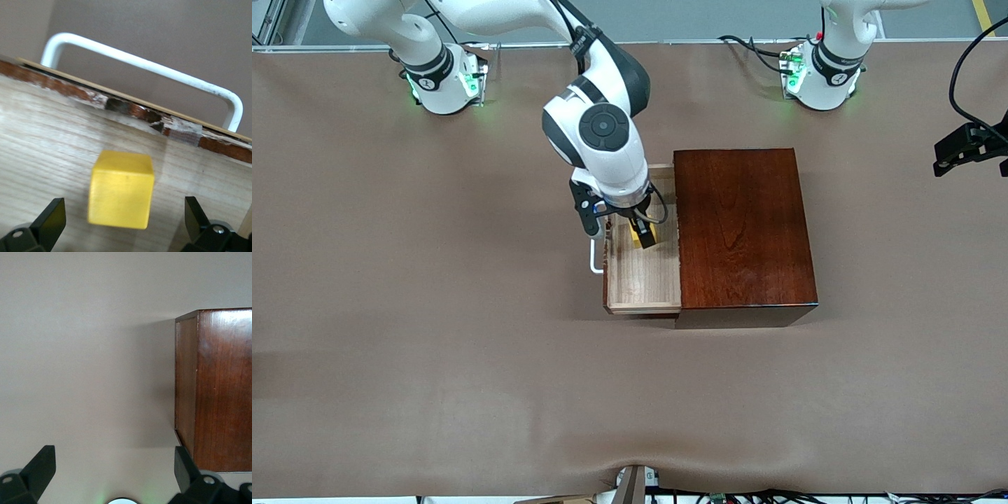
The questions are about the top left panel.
Operator: Give the depth of the handle at (143,65) relative to the camera. Measure in centimetres.
Robot: 15.6
Operator: Find the real distance, not the image one, between pixel (213,64) and pixel (145,98). Measure in centimetres.
Robot: 11.0
Operator: How far away from the viewer does the yellow block at (120,189) sit? Measure in centimetres.
Robot: 15.6
Operator: Depth of pixel (159,114) from the viewer? Measure in centimetres.
Robot: 13.8
Operator: What's the distance to pixel (187,215) from the camera position? Measure in centimetres.
Robot: 13.7
